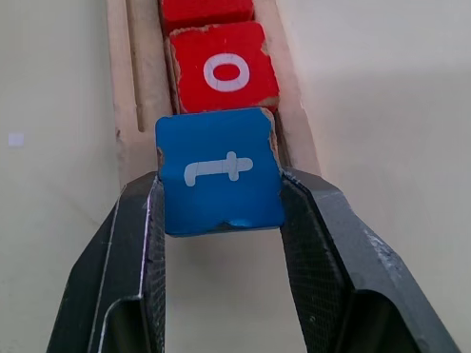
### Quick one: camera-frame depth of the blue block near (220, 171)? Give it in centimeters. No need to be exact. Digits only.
10

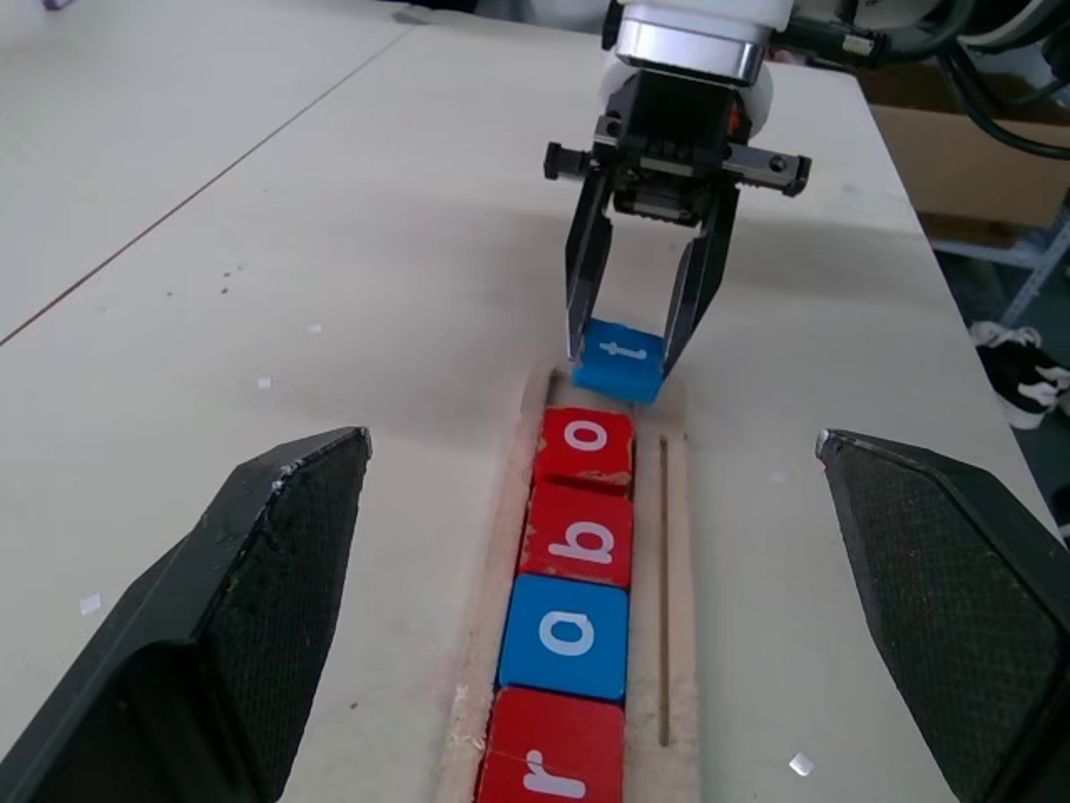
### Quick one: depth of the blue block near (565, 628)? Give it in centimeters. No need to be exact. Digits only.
17

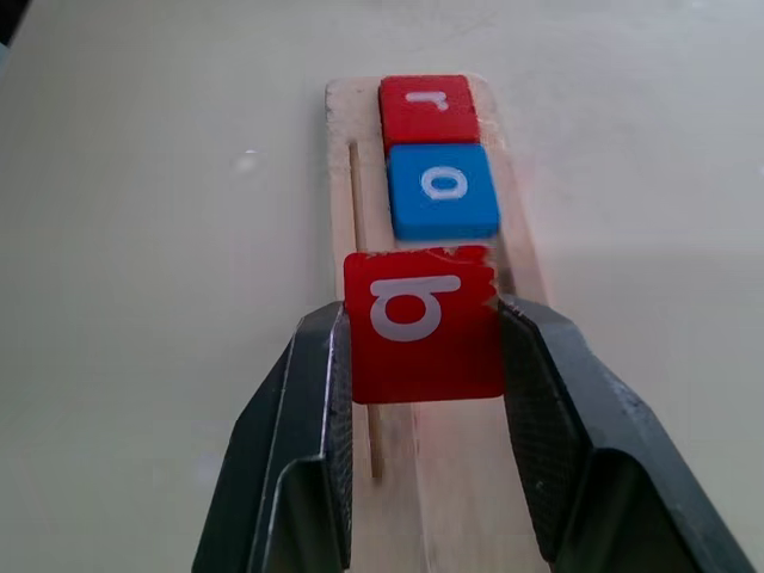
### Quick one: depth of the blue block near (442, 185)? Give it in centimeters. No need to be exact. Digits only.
15

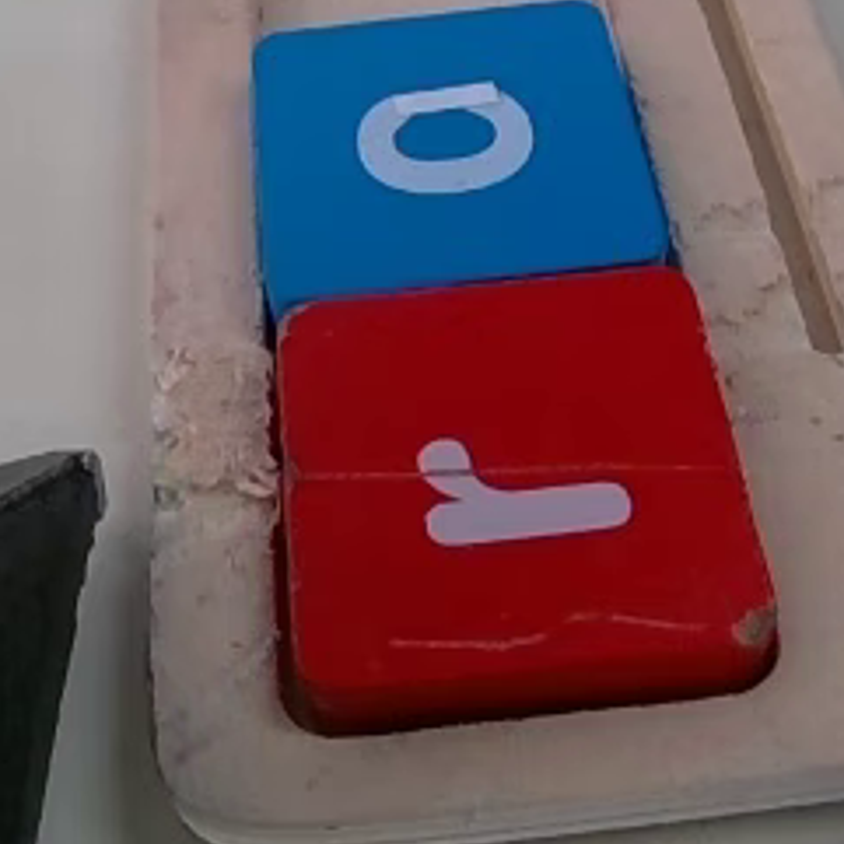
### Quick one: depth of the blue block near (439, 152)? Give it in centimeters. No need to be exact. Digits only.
11

